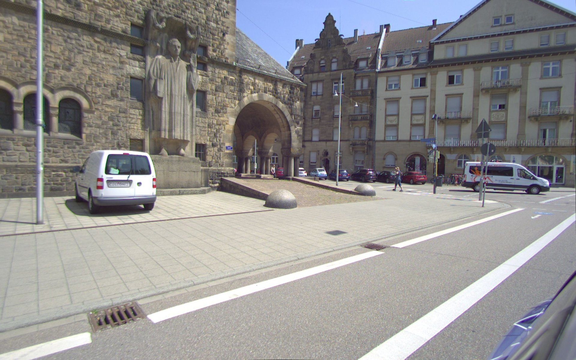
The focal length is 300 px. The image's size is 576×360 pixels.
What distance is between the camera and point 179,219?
819 centimetres

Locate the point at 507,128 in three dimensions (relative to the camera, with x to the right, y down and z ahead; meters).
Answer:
(28.03, -5.81, 37.41)

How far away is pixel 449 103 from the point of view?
4006 centimetres

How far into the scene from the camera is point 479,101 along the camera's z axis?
126 feet

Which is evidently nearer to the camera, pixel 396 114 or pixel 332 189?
pixel 332 189

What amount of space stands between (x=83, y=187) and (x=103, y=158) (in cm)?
195

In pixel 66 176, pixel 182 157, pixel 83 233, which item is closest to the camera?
pixel 83 233

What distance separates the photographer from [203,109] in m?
15.9

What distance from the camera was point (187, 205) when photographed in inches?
425

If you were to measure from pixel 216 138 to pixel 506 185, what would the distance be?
914 inches

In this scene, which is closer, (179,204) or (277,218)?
(277,218)

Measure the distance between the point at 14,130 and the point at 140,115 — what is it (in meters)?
4.42

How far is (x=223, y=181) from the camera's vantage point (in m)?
16.1

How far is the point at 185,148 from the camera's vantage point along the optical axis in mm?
15069

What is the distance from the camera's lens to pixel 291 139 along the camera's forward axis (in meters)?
19.7

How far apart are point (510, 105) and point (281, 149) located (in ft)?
110

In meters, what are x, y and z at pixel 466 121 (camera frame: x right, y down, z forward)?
(23.98, -6.98, 39.09)

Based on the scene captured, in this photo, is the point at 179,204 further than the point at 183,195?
No

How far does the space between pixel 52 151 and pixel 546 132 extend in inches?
2041

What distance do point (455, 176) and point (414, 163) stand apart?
1257 cm

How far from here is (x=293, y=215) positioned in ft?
31.6

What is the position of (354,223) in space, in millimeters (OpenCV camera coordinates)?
(2060, 1310, 8692)

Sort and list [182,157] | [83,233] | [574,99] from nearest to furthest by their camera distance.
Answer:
[83,233] < [182,157] < [574,99]
